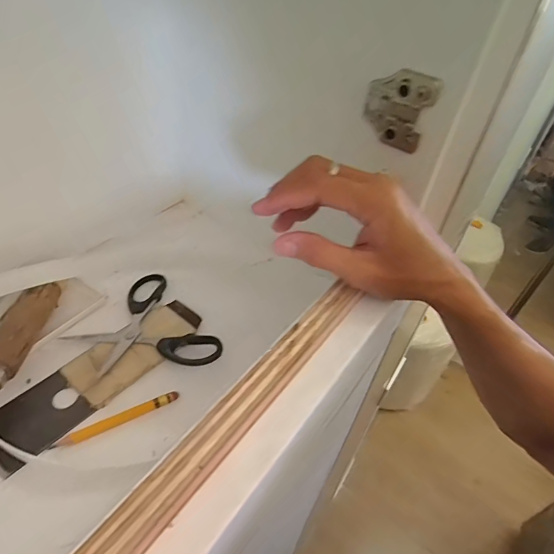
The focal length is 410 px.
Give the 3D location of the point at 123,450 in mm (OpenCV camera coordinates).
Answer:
(-106, 120, 281)

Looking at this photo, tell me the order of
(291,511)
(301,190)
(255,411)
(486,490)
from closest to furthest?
(255,411) → (301,190) → (291,511) → (486,490)

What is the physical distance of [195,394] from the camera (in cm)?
32.1

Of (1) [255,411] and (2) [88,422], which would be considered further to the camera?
(2) [88,422]

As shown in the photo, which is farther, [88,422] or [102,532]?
[88,422]

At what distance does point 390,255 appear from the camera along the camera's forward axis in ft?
0.880

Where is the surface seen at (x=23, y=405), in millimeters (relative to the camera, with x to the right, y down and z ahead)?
(-187, 95, 301)

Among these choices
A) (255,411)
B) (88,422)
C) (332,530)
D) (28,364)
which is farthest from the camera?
(332,530)

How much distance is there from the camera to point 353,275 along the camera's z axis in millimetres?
277

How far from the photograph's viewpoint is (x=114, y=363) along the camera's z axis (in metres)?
0.330

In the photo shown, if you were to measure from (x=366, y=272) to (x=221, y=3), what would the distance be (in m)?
0.351

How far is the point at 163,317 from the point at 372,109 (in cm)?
24.8

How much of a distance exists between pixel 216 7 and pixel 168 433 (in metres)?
0.427

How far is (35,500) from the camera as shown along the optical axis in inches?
10.05

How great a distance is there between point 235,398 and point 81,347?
18.5cm

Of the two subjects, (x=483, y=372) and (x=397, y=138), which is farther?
(x=483, y=372)

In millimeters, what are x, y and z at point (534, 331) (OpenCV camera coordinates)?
(1403, 298, 2222)

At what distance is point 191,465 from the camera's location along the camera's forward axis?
18.9 cm

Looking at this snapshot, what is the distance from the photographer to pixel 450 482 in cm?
157.4

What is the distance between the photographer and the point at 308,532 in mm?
1313

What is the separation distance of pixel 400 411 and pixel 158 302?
144.9cm

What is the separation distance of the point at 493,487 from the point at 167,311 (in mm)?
1640

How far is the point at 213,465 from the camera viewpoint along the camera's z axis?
0.193 metres
